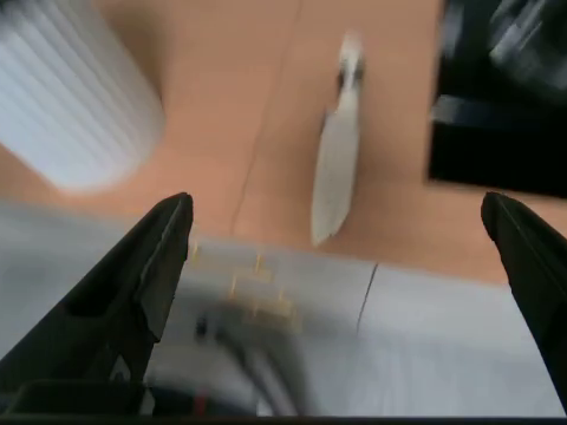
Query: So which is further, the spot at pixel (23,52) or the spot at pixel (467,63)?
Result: The spot at pixel (467,63).
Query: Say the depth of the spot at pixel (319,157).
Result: 44.5 cm.
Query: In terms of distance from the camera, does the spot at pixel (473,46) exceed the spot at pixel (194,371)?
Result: No.
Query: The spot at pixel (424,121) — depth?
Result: 45.2 cm.
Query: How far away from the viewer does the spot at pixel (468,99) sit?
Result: 45.3 cm.
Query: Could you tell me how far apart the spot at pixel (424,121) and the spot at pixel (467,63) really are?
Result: 10.7 cm.
